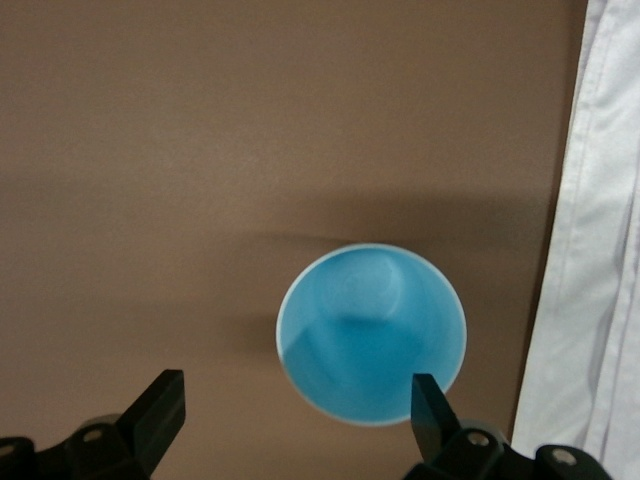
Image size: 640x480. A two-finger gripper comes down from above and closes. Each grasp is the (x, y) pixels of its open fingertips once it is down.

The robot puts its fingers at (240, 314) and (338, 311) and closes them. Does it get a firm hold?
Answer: Yes

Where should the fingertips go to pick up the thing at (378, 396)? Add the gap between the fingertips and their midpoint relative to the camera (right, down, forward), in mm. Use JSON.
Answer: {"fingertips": [[407, 399], [460, 273]], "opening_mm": 74, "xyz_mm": [58, 49, 204]}

